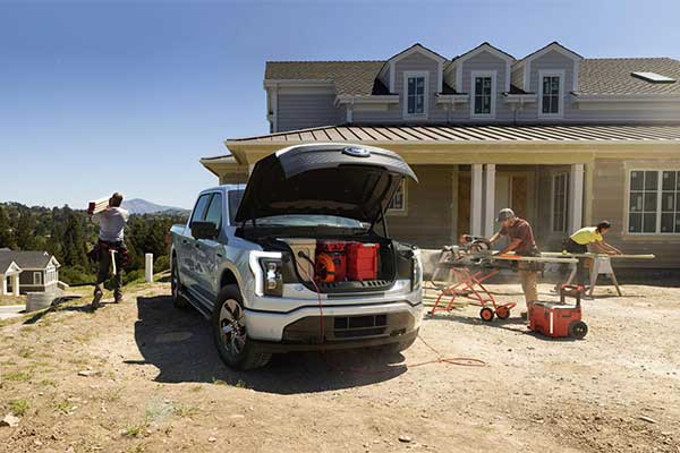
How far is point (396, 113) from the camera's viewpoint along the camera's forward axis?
50.1 feet

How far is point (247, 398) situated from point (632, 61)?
71.2ft

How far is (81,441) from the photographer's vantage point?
260 centimetres

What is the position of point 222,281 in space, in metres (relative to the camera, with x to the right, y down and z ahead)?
(-1.22, 0.57, 4.56)

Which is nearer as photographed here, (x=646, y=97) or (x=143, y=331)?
(x=143, y=331)

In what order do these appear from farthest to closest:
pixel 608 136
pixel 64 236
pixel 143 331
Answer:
1. pixel 64 236
2. pixel 608 136
3. pixel 143 331

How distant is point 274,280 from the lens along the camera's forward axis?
12.6ft

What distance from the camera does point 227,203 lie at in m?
5.07

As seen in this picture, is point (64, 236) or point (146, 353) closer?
point (146, 353)

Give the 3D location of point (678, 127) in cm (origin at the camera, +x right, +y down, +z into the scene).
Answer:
(1076, -315, 1391)

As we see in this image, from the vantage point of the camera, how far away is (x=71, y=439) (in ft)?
8.57

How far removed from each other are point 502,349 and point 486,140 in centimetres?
725

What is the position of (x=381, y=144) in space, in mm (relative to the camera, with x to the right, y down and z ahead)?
(1056, -2098, 11172)

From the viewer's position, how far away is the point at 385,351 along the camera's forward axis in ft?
16.2

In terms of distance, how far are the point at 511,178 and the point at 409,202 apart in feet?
12.7

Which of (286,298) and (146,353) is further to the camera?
(146,353)

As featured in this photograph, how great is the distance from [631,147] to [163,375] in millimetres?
12283

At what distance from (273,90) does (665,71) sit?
1583cm

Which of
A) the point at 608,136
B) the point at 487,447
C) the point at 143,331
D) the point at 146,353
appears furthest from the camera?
the point at 608,136

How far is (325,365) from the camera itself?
177 inches

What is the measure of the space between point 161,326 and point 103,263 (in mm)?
1462

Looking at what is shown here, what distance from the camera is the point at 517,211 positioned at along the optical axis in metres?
15.0

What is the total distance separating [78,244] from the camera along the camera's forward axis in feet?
217
